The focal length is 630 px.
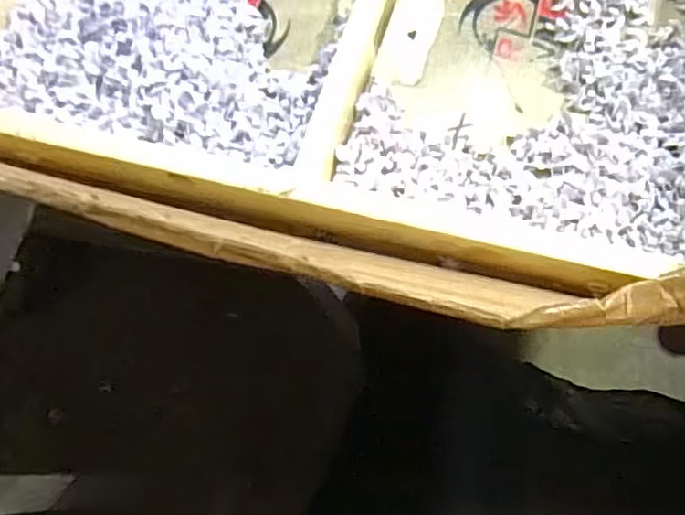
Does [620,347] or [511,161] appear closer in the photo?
[511,161]

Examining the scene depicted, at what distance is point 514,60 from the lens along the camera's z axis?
0.267 metres

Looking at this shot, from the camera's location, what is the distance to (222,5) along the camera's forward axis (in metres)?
0.290

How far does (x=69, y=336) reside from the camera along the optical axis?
1.099 metres

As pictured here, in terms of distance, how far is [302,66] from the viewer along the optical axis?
0.920 feet

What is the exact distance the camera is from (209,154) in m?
0.265

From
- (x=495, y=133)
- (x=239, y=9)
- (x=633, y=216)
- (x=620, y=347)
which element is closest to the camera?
(x=633, y=216)

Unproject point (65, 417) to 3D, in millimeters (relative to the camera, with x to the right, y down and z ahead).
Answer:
(-419, 246, 1094)

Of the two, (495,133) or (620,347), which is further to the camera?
(620,347)

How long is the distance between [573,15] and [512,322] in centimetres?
15.2

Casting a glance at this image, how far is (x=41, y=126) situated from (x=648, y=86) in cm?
24.7

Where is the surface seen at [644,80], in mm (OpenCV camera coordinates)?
(127, -75, 244)

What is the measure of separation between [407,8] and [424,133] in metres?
0.068

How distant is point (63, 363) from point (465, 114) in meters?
0.987

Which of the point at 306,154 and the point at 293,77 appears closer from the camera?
the point at 306,154

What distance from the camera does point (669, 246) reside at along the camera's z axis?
0.732 feet

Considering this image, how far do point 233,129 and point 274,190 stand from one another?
40mm

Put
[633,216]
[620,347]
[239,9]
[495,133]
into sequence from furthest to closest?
[620,347] → [239,9] → [495,133] → [633,216]

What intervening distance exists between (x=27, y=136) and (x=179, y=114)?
2.22 inches

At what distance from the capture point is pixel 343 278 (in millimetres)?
223

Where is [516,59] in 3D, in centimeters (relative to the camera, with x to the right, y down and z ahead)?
(7.7, -8.8, 26.7)

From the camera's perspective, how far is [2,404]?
3.449 feet

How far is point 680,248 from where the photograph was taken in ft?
0.726
